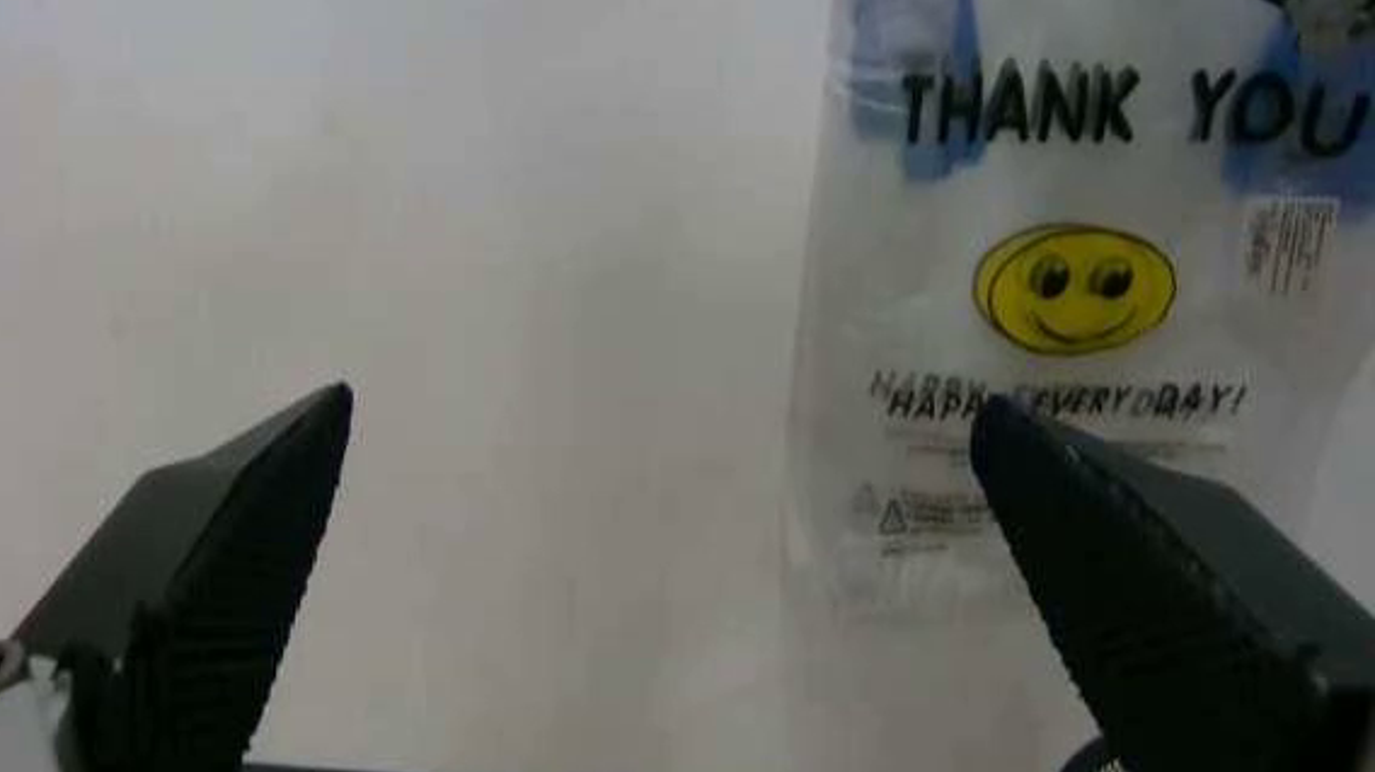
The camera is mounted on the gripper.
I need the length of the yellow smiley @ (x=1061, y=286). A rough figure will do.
Roughly 0.12 m
